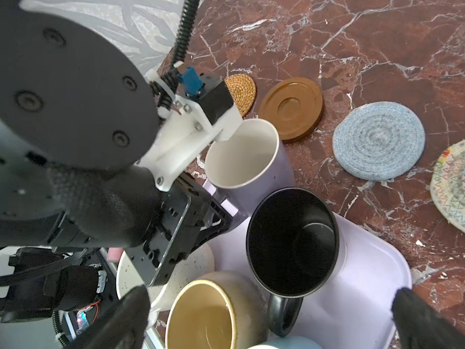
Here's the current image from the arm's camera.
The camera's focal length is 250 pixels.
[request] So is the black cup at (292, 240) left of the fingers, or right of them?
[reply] right
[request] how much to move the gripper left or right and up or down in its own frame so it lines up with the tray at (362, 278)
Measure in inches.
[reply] right 4.3 / down 5.8
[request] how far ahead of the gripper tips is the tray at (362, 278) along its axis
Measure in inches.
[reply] 4.9
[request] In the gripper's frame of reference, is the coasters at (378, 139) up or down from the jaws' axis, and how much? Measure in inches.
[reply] down 1.4
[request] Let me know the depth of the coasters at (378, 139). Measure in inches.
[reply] 12.5
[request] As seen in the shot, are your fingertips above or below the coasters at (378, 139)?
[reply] below
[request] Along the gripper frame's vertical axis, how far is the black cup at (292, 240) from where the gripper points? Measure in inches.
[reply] down 5.5
